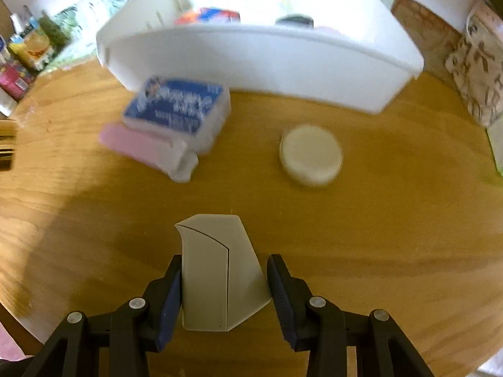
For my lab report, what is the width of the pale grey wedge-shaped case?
0.039 m
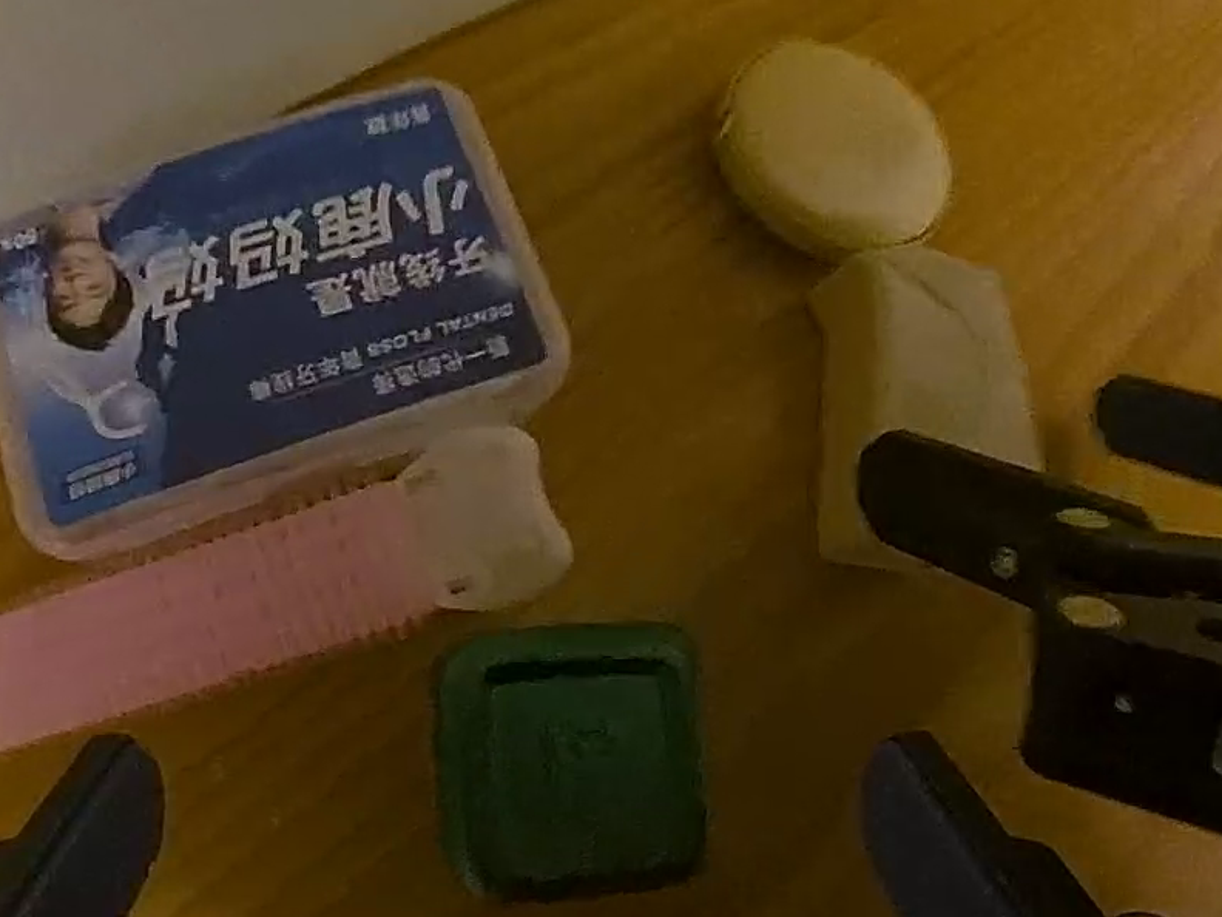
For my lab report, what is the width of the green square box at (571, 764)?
0.037 m
